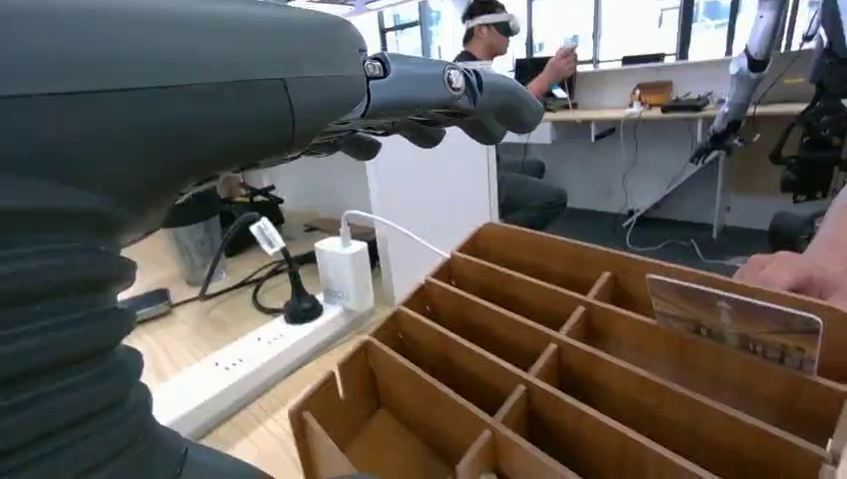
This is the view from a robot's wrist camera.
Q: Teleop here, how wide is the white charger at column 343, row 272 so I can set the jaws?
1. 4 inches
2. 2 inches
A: 2.
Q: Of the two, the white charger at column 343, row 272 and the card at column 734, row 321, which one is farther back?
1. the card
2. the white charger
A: 2.
